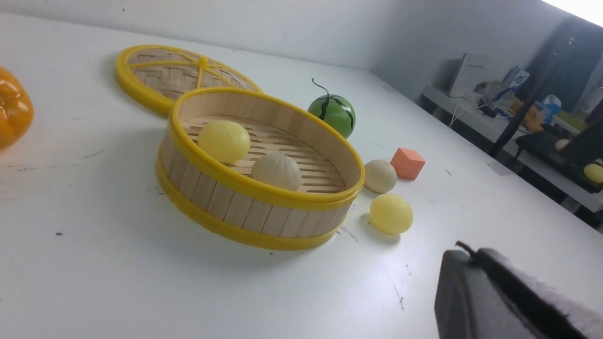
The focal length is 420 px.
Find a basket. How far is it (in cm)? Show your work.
Position in the image: (266, 217)
Edge pixels: (166, 131), (347, 209)
Span in the image = √((347 − 166)² + (209 − 131)²) = 197 px
True span ≈ 19.7 cm
Distance = focal length × true span ÷ span in the image = 420 × 19.7 ÷ 197 = 42.0 cm
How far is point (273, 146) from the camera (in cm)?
53.7
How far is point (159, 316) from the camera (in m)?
0.311
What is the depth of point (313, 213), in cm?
40.6
